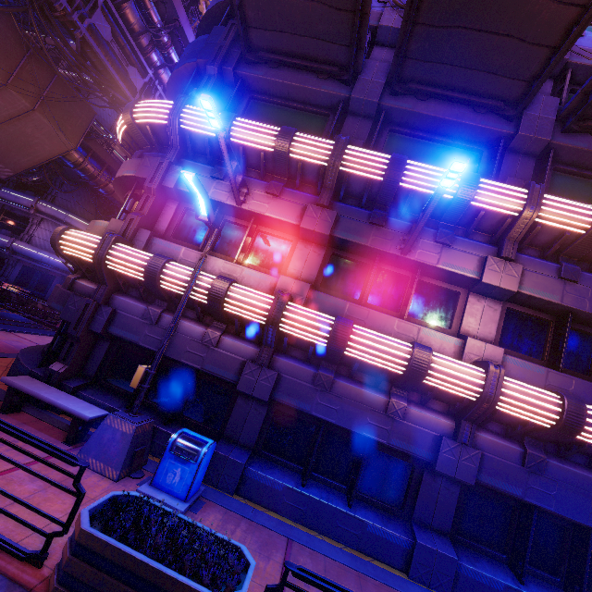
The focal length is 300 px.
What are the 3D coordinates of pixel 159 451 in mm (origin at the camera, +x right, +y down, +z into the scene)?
(-3419, 3906, 7418)

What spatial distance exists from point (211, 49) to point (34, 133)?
45.5 ft

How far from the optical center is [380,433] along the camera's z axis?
7.11m

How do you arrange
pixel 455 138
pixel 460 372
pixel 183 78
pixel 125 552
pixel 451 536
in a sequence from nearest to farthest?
pixel 125 552
pixel 460 372
pixel 451 536
pixel 455 138
pixel 183 78

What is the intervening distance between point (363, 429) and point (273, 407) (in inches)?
93.7

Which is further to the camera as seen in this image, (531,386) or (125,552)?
(531,386)

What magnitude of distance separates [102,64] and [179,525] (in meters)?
21.3

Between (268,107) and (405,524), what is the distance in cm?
1304

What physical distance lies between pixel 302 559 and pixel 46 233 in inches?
1475

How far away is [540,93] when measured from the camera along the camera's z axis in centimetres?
938

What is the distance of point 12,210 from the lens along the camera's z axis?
3117cm

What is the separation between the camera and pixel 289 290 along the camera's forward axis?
797 centimetres

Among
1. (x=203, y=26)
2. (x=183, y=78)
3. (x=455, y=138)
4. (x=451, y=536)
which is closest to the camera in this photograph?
(x=451, y=536)

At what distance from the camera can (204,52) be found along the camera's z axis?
10.1 metres

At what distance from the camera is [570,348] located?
7.87 metres

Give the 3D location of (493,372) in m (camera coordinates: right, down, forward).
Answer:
(4.28, 1.65, 6.41)

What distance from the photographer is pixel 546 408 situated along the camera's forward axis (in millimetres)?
6203

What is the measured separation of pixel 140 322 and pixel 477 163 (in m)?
11.3

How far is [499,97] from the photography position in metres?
8.63

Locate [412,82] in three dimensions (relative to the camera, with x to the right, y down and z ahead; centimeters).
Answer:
(357, -656, 910)

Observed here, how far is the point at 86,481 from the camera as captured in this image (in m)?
5.57

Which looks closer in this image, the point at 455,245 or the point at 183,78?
the point at 455,245

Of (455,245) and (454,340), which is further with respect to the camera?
(455,245)
